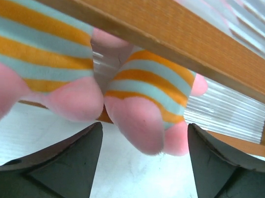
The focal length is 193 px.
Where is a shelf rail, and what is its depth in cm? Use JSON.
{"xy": [202, 39], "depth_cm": 7.6}
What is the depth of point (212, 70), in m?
0.080
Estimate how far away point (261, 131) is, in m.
0.362
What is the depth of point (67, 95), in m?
0.123
